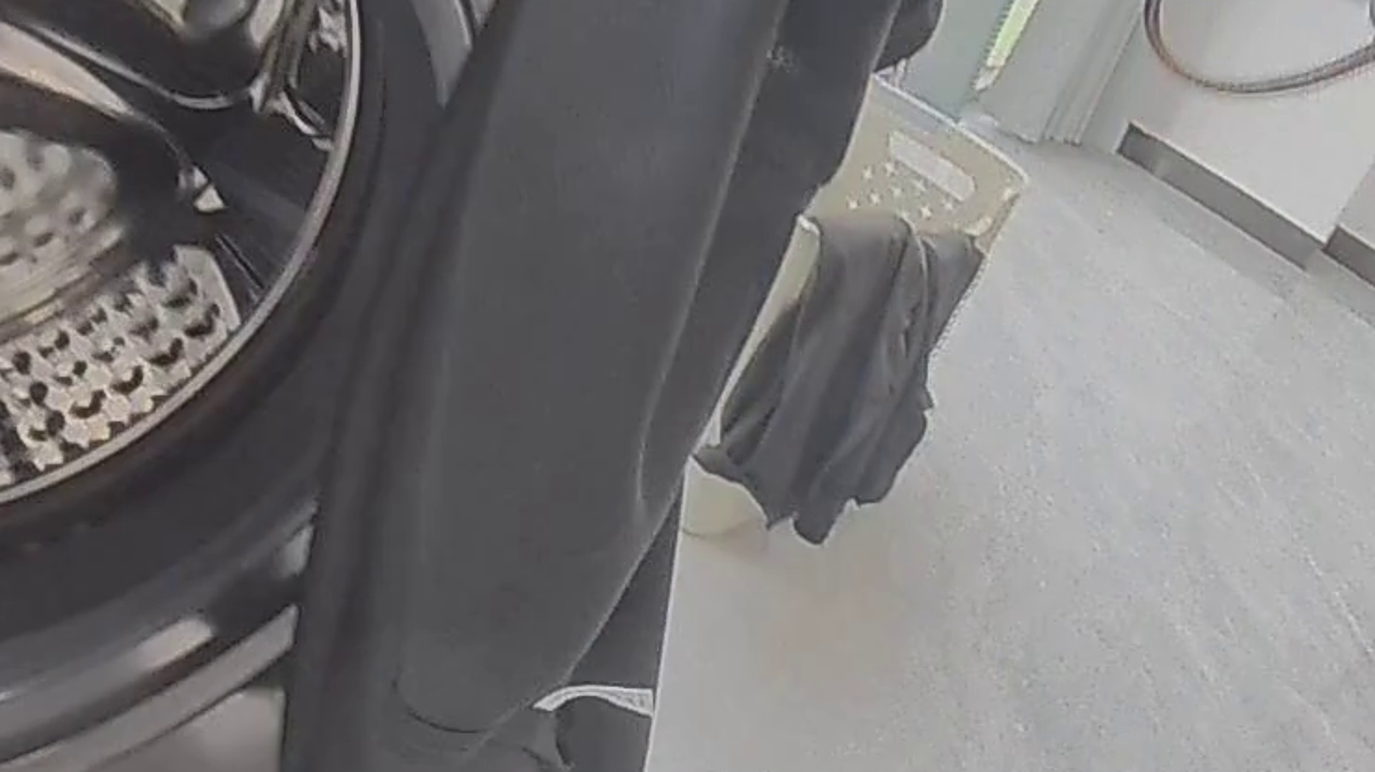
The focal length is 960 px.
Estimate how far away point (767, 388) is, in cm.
70.8
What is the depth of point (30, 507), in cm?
32.4
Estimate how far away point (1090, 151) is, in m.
2.298
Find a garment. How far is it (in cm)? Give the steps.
Pixel: (819, 429)
Opposite edges: (772, 521), (921, 231)
Span in pixels = √((921 − 772)² + (521 − 231)²) = 326 px
Actual span ≈ 25.0 cm
Distance = focal length × actual span / span in pixels = 960 × 25.0 / 326 = 73.6 cm
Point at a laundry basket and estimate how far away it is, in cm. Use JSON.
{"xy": [932, 171], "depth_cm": 98.7}
